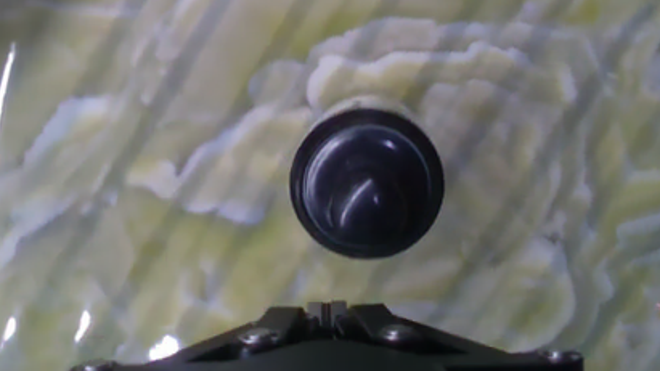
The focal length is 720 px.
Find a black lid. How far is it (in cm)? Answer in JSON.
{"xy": [365, 177], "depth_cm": 27.9}
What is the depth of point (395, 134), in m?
0.30
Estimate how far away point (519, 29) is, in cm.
39.8
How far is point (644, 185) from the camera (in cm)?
40.4
